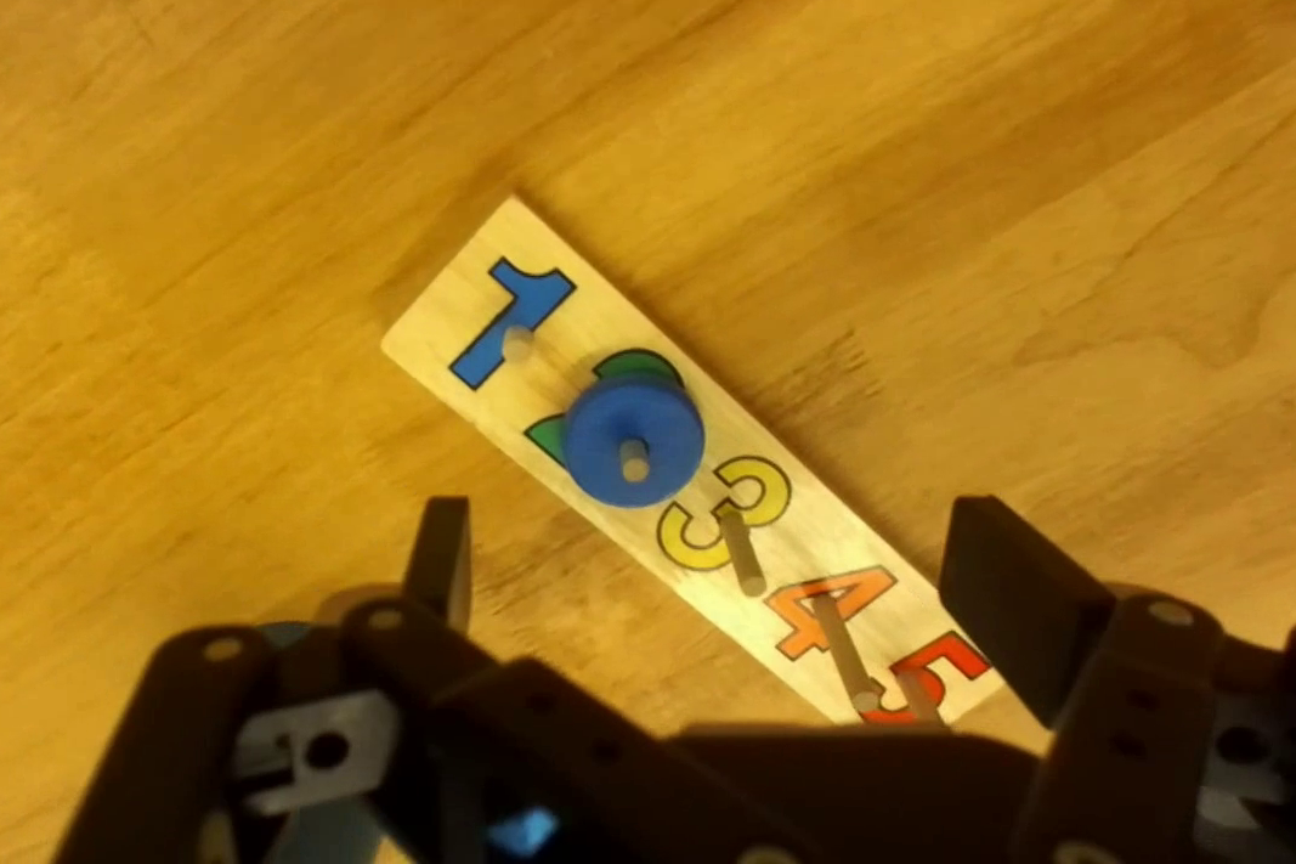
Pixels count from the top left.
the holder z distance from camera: 0.259m
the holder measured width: 0.054m
